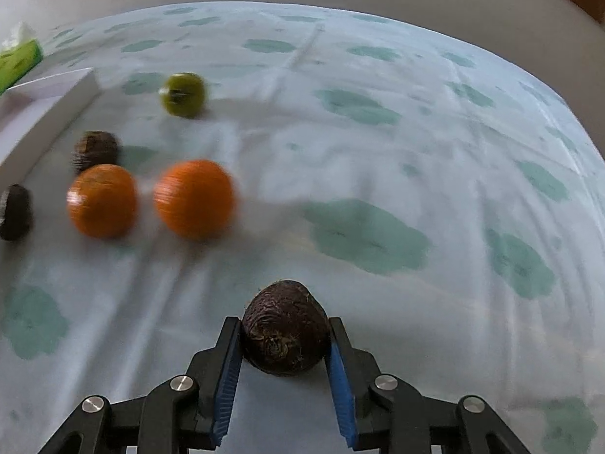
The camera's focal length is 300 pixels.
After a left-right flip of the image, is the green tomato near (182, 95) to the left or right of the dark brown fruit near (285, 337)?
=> Right.
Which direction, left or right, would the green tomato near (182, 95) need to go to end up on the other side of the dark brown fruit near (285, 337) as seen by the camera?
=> Right.
